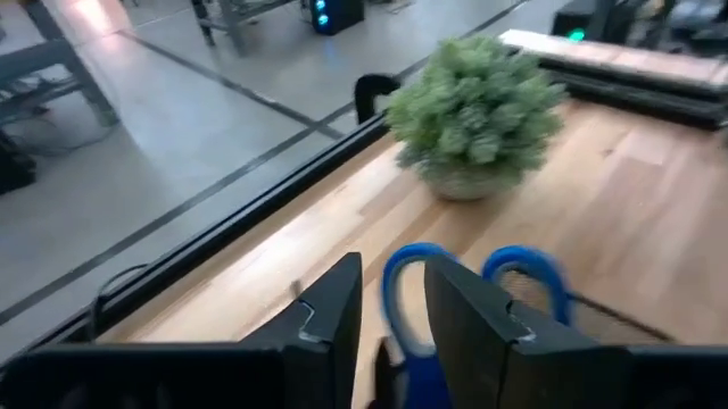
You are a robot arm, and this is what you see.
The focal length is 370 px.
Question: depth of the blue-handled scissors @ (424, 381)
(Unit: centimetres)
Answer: about 15 centimetres

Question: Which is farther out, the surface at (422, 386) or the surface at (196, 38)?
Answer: the surface at (196, 38)

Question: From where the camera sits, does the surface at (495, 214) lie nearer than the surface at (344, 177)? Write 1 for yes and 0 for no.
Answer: 1

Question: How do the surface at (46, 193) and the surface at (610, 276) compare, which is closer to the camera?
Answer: the surface at (610, 276)

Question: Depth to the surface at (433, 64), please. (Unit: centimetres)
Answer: about 31 centimetres

